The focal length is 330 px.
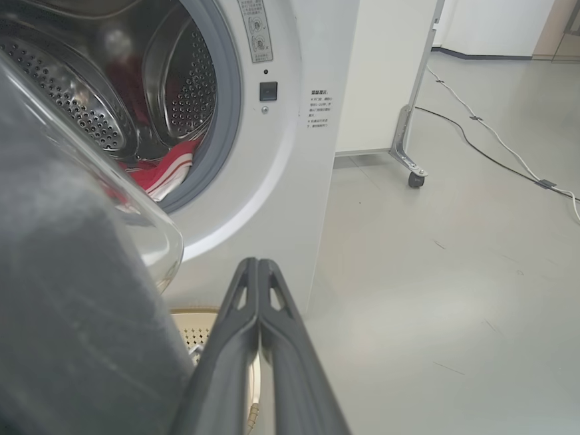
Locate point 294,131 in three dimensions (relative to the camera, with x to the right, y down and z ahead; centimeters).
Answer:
(0.5, -9.8, 37.7)

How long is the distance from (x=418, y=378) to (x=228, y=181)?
544mm

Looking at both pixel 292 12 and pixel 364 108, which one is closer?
pixel 292 12

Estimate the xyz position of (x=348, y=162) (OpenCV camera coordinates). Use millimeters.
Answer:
(231, -217, 1335)

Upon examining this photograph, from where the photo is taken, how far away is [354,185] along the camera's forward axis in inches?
47.23

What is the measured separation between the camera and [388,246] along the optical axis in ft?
3.19

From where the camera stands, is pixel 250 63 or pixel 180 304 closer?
pixel 250 63

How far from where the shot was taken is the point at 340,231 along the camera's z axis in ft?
3.22

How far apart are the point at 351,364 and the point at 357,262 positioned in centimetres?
30.9

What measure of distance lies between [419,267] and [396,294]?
14.9 cm

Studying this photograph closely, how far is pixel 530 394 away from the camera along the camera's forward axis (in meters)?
0.68

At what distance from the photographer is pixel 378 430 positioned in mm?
542

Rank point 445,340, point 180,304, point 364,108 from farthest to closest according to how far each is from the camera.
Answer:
point 364,108, point 445,340, point 180,304

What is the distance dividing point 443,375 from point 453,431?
0.11 metres

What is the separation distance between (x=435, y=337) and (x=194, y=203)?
0.63 metres

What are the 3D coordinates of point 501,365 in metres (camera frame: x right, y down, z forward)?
(0.455, 0.319, 0.725)

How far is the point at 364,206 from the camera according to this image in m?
1.12

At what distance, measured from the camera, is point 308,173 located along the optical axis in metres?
0.41

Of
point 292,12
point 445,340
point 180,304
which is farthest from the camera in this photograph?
point 445,340

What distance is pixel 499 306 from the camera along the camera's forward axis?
87.0 cm

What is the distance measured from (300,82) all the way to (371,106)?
780 mm

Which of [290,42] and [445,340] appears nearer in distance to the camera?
[290,42]

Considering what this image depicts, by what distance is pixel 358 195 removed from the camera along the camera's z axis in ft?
3.82
